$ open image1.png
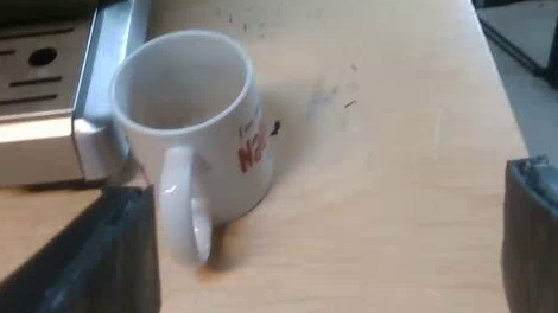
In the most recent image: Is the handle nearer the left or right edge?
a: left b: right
a

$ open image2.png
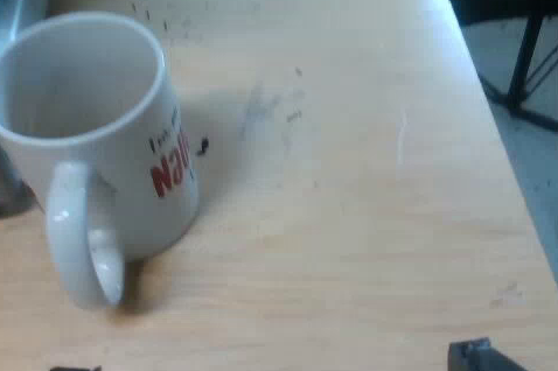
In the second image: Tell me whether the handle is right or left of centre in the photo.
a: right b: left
b

